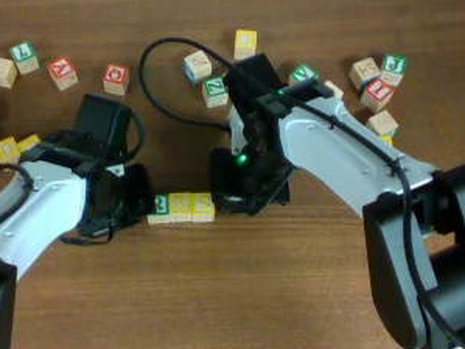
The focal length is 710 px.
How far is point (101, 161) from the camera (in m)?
0.70
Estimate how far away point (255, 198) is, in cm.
86.2
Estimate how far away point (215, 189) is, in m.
0.85
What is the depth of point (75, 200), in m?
0.65
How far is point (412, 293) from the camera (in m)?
0.53
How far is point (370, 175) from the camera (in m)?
0.57
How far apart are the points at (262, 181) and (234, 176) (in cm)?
4.3
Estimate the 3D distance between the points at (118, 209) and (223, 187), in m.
0.13
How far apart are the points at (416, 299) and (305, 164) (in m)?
0.20
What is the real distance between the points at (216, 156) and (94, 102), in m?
0.19
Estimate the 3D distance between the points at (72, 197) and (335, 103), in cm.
26.4
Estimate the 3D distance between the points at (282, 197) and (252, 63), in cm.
17.8
